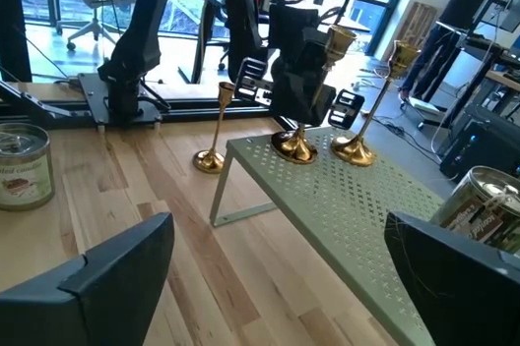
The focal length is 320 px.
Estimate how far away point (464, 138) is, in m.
2.721
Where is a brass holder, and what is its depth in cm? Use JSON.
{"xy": [350, 148], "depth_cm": 45.7}
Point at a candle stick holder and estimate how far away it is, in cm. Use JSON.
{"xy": [292, 147], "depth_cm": 42.1}
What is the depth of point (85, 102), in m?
0.645
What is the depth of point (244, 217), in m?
0.528
